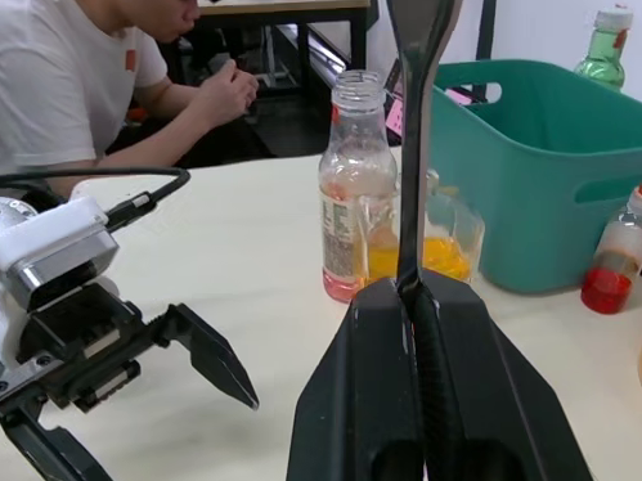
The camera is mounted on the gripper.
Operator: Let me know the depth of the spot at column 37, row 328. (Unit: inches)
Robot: roughly 9.8 inches
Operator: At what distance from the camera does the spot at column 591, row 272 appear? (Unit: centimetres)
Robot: roughly 45.7 centimetres
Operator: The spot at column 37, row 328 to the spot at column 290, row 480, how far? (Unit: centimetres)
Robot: roughly 22.9 centimetres
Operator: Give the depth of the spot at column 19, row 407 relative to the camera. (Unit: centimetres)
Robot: roughly 23.1 centimetres
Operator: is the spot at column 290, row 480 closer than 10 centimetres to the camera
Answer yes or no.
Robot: yes
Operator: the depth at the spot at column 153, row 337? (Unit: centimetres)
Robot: roughly 29.1 centimetres
